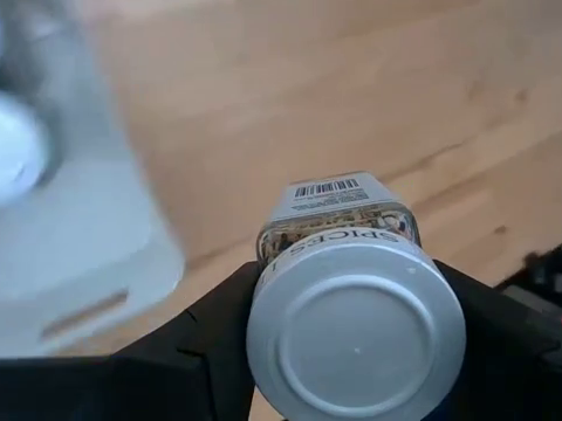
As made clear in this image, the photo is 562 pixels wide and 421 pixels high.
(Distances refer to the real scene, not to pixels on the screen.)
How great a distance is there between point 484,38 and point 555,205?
30.1 cm

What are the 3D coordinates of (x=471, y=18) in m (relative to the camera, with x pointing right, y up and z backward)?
(0.201, 0.203, -0.388)

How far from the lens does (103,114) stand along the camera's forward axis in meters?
0.278

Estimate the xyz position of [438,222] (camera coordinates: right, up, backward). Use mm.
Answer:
(193, -15, -453)

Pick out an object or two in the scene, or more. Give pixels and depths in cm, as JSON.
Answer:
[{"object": "white-capped spice jar", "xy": [345, 253], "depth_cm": 7.2}]

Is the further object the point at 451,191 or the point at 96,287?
the point at 451,191

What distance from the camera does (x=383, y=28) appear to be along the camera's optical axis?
35.0cm

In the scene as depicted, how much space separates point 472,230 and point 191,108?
38.4 centimetres

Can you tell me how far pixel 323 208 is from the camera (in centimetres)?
10.1

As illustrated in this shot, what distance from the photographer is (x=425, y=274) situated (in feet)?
0.235

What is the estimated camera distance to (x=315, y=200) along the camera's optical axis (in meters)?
0.110

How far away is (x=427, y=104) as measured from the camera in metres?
0.397

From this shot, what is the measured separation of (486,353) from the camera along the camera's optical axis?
0.216ft

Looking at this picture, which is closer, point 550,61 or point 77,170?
point 77,170

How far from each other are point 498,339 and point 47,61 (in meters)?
0.297

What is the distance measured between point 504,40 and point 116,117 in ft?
1.361

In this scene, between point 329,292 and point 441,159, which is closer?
point 329,292

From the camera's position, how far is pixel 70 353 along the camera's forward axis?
317 mm
